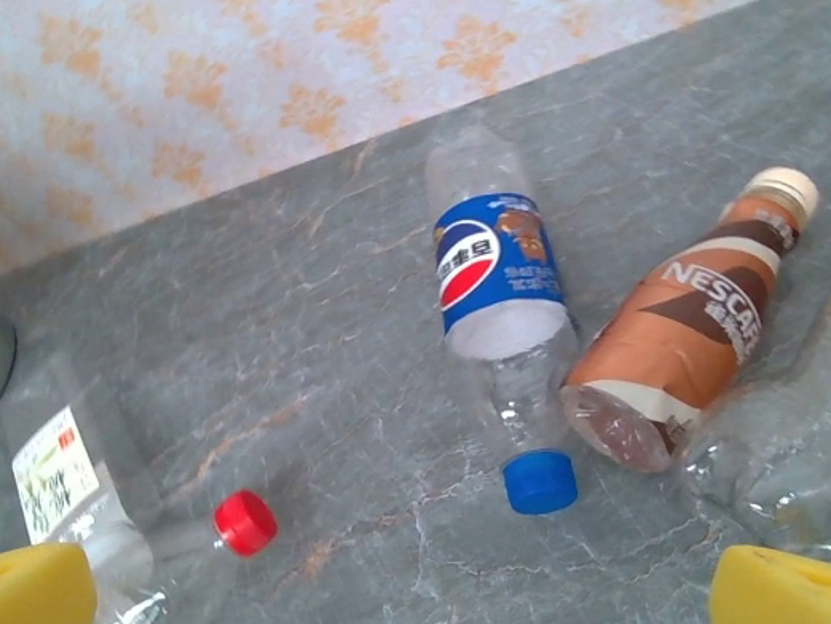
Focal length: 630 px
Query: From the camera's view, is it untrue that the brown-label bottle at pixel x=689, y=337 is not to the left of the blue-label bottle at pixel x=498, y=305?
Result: no
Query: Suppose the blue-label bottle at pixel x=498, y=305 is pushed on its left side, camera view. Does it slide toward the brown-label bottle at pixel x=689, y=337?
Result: yes
